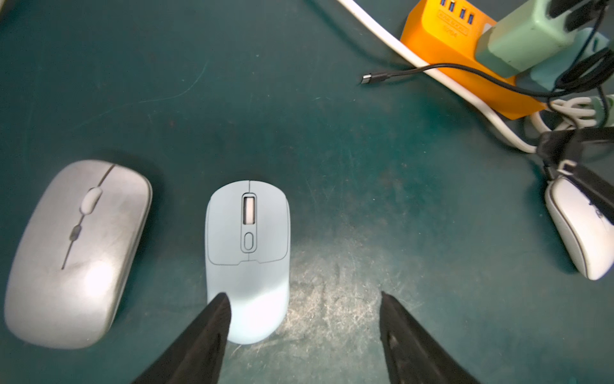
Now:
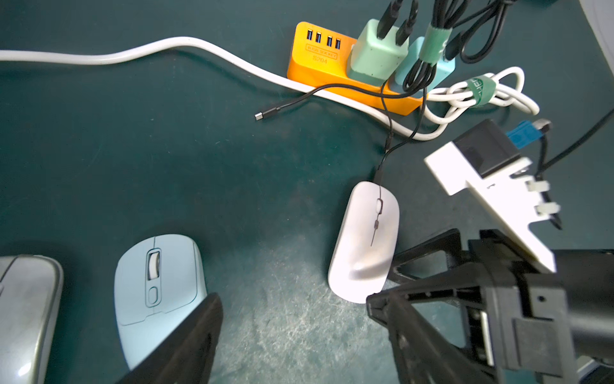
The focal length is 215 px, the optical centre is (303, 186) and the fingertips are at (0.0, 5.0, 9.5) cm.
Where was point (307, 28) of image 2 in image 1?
out of view
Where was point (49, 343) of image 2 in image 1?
[132, 260]
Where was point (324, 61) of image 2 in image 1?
[454, 35]
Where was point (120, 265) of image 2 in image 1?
[212, 201]
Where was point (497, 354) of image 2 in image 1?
out of view
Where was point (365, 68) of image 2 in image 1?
[506, 52]
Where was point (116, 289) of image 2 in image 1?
[208, 225]
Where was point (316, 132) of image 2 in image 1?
[417, 113]
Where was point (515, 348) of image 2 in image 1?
out of view
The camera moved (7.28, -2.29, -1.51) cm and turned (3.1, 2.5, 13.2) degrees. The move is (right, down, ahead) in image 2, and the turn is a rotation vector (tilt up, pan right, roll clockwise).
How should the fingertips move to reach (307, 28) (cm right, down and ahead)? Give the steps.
Match in image 1: out of view, so can't triangulate
Depth ≈ 22.0 cm
Right of the camera ≈ 0.4 cm
Down from the camera ≈ -15.1 cm
Offset = (right, down, depth) - fingertips = (0.4, -15.1, 22.0) - (0.0, 5.0, 9.5) = (0.4, -20.1, 12.5) cm
Would the fingertips close on that exact spot? no
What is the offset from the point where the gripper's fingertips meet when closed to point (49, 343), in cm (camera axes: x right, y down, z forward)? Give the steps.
Match in image 1: (132, 260)
Lens distortion: small
Corrected for the turn = (132, 260) rotated by (-3.1, -2.5, -13.2) degrees = (136, 317)
Disparity in x = 136 - 49 = 87 px
Pixels from centre = 136 - 303 = -167 px
Depth = (focal length * move right - pixels from centre * move ahead) / disparity = (215 * 7.28 - (-167) * (-1.51)) / 87 = (1565.2 - 252.17) / 87 = 1313.03 / 87 = 15.1 cm
Right of the camera ≈ -18.0 cm
Down from the camera ≈ 10.4 cm
Offset = (right, down, depth) - fingertips = (-18.0, 10.4, 15.1) - (0.0, 5.0, 9.5) = (-18.0, 5.4, 5.6) cm
Would the fingertips close on that exact spot? no
